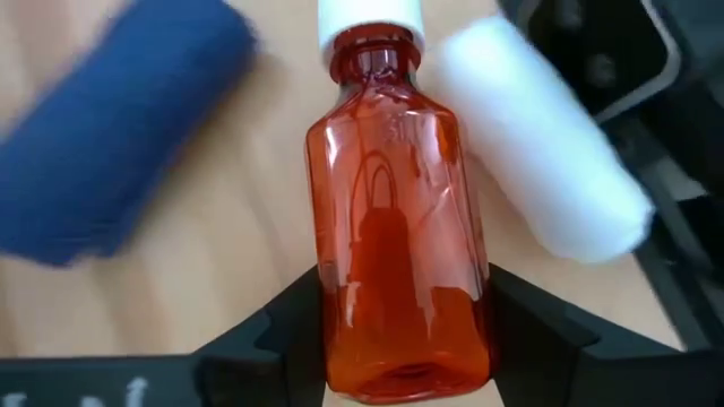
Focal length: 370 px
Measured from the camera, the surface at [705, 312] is 10.7 cm away.
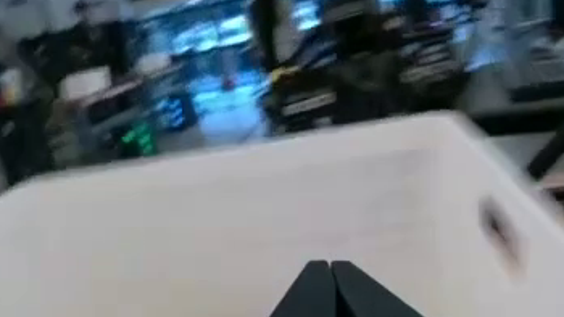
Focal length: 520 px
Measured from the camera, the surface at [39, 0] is 508.7 cm away.
